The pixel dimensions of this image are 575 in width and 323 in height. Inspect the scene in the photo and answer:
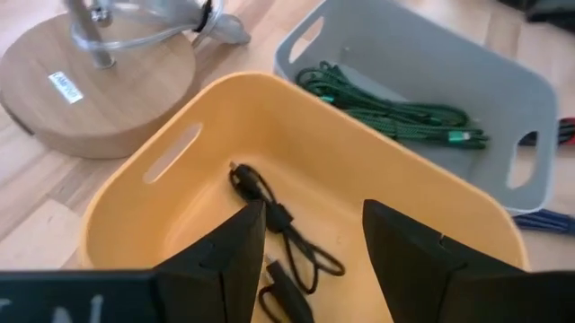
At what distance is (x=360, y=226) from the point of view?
22.6 cm

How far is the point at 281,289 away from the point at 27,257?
165 mm

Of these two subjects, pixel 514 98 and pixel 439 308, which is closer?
pixel 439 308

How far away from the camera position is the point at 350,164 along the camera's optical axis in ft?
0.66

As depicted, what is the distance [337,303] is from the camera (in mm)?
198

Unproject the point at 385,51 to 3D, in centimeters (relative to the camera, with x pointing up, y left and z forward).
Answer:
(10.8, -9.2, 27.8)

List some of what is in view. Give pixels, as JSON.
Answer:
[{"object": "black cable", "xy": [270, 215]}]

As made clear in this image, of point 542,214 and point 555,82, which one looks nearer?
point 542,214

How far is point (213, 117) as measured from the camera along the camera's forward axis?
190 millimetres

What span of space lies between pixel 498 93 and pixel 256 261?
0.27 meters

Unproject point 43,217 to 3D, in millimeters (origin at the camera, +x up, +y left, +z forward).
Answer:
(-37, 170, 198)

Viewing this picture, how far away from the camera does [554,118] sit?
8.32 inches

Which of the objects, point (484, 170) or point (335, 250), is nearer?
point (335, 250)

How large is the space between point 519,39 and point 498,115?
9.65 inches

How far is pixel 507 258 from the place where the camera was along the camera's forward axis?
0.16 metres

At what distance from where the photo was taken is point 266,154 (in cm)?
23.4

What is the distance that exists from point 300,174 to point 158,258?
4.56 inches

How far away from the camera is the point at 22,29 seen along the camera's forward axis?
0.896ft
